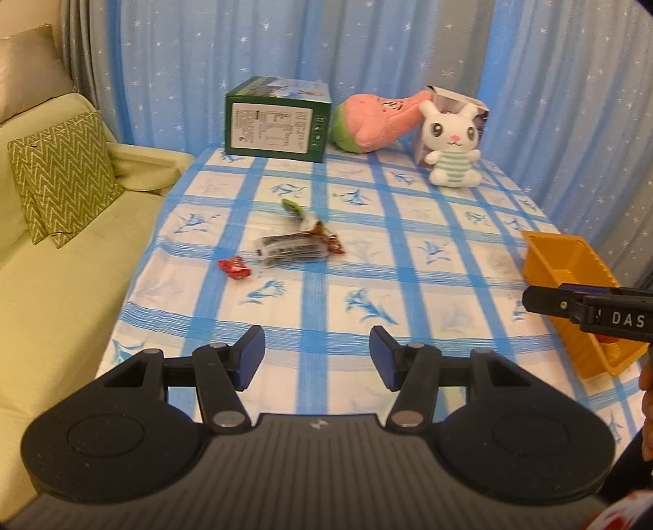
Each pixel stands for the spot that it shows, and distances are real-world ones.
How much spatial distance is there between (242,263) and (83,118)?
1019 millimetres

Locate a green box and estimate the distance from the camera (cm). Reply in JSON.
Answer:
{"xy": [277, 120], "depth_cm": 52.9}

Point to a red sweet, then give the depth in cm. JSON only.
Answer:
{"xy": [233, 267], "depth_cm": 33.7}

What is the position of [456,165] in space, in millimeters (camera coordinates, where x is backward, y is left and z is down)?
(-557, -280, -188)

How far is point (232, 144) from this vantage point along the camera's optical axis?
1.831 ft

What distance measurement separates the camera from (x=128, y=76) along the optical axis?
2.863 feet

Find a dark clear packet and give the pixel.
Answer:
(291, 250)

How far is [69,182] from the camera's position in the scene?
742mm

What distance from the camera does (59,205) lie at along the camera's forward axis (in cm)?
72.2

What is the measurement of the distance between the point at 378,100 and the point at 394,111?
4.4cm

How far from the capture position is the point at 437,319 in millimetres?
339

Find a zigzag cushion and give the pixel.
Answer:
(61,175)

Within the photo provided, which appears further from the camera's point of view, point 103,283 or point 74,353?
point 103,283

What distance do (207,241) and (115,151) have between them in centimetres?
94.6

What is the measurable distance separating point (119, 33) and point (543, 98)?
1.494m

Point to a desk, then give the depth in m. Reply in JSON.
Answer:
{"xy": [408, 261], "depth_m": 0.409}

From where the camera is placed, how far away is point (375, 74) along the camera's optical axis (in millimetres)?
769

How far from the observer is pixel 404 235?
1.471 feet

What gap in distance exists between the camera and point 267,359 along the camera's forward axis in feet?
0.908

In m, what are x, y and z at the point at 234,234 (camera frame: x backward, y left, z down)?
(-0.400, 0.114, -0.032)

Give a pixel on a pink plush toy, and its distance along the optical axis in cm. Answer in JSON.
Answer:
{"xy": [377, 122], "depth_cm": 58.5}

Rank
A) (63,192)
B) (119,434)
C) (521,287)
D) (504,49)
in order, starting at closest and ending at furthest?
(119,434)
(521,287)
(504,49)
(63,192)

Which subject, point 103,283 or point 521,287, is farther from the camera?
point 103,283
